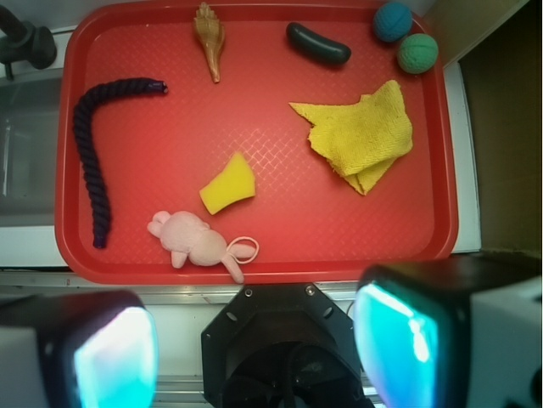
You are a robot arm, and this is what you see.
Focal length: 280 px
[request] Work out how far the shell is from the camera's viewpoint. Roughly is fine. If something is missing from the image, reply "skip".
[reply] roughly 285 millimetres
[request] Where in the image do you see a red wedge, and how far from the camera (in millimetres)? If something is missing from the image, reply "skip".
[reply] skip
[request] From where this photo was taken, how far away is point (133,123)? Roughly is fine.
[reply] roughly 294 millimetres
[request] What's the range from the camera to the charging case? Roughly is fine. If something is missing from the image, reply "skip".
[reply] skip
